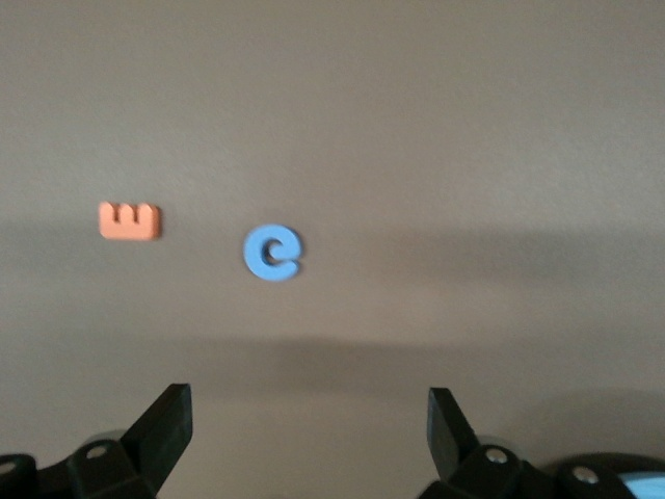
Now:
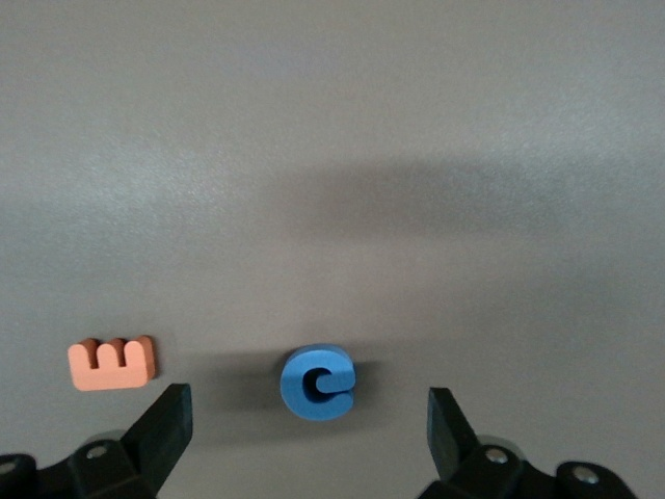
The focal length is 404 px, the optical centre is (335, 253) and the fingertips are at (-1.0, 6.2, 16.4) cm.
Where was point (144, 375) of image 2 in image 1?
[151, 234]
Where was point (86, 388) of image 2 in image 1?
[109, 236]
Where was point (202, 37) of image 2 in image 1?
out of view
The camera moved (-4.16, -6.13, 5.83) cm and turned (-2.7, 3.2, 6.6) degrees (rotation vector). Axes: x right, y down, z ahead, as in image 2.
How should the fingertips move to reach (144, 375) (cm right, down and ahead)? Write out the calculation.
In image 1: (151, 234)
Lens distortion: small
With the camera's turn undone = (151, 234) rotated by (2.7, -3.2, -6.6) degrees = (121, 237)
Shift in y = 237 - 375 = -138 px
Pixels from centre = 237 - 253 = -16 px
Depth = (focal length * move down - pixels from centre * move ahead) / shift = (404 * (-6.13) - (-16) * 5.83) / (-138) = (-2476.52 - (-93.28)) / (-138) = -2383.24 / (-138) = 17.3 cm
Right of the camera = (x - centre x) * depth / focal length = (144 - 335) * 17.3 / 404 = -8.2 cm
Down from the camera = (y - centre y) * depth / focal length = (375 - 253) * 17.3 / 404 = 5.2 cm
Offset = (right, down, depth) - fingertips = (-8.2, 5.2, 17.3) - (-1.0, 6.2, 16.4) = (-7.2, -1.0, 0.9) cm
Between the fingers? no
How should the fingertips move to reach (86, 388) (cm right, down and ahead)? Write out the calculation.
In image 1: (109, 236)
Lens distortion: small
With the camera's turn undone = (109, 236) rotated by (2.7, -3.2, -6.6) degrees = (76, 244)
Shift in y = 244 - 388 = -144 px
Pixels from centre = 244 - 253 = -9 px
Depth = (focal length * move down - pixels from centre * move ahead) / shift = (404 * (-6.13) - (-9) * 5.83) / (-144) = (-2476.52 - (-52.47)) / (-144) = -2424.05 / (-144) = 16.8 cm
Right of the camera = (x - centre x) * depth / focal length = (86 - 335) * 16.8 / 404 = -10.4 cm
Down from the camera = (y - centre y) * depth / focal length = (388 - 253) * 16.8 / 404 = 5.6 cm
Offset = (right, down, depth) - fingertips = (-10.4, 5.6, 16.8) - (-1.0, 6.2, 16.4) = (-9.4, -0.6, 0.4) cm
Between the fingers? no
